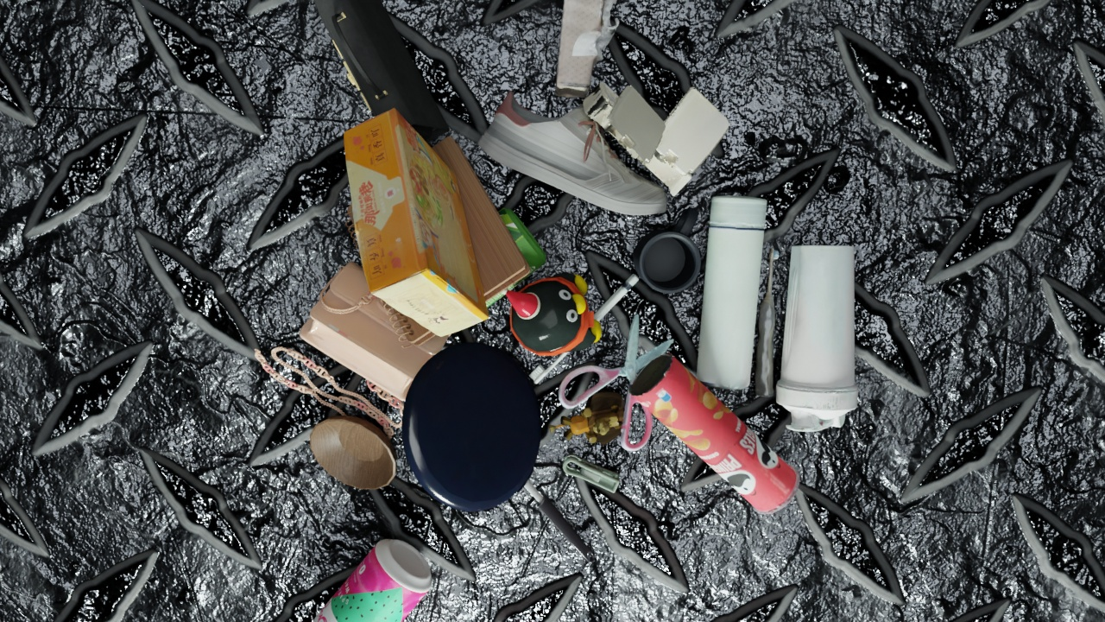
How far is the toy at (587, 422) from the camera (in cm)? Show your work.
Edge pixels: (565, 438), (623, 396)
True span across the view ≈ 8.9 cm
Span in the image = √((623 − 565)² + (438 − 396)²) = 72 px
Focal length ≈ 790 px
Depth = focal length × true span / span in the image = 790 × 8.9 / 72 = 97.7 cm
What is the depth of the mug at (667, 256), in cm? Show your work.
Edge pixels: (686, 209), (686, 288)
True span across the view ≈ 9.5 cm
Span in the image = 288 − 209 = 79 px
Depth = focal length × true span / span in the image = 790 × 9.5 / 79 = 95.0 cm
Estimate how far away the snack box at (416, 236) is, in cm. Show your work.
Edge pixels: (383, 112), (437, 335)
True span across the view ≈ 24.1 cm
Span in the image = √((437 − 383)² + (335 − 112)²) = 229 px
Depth = focal length × true span / span in the image = 790 × 24.1 / 229 = 83.1 cm
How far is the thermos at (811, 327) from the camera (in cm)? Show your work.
Edge pixels: (817, 245), (816, 432)
True span across the view ≈ 22.5 cm
Span in the image = √((817 − 816)² + (432 − 245)²) = 187 px
Depth = focal length × true span / span in the image = 790 × 22.5 / 187 = 95.1 cm
